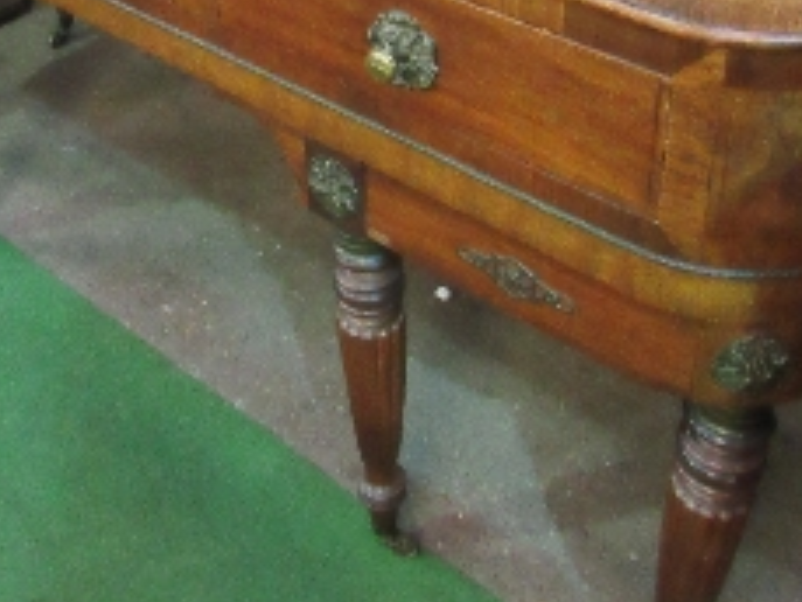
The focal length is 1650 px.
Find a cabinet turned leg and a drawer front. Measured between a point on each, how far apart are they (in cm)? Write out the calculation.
Cabinet turned leg: at (376, 376), depth: about 173.2 cm
Drawer front: at (467, 85), depth: about 136.0 cm
Difference across the image: about 31.7 cm
Depth difference = 173.2 - 136.0 = 37.2 cm
Total distance = sqrt(difference across the image^2 + depth difference^2) = sqrt(31.7^2 + 37.2^2) = 48.9 cm
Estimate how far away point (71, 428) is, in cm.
211.9
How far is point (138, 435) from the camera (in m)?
2.101
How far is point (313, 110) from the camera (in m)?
1.519
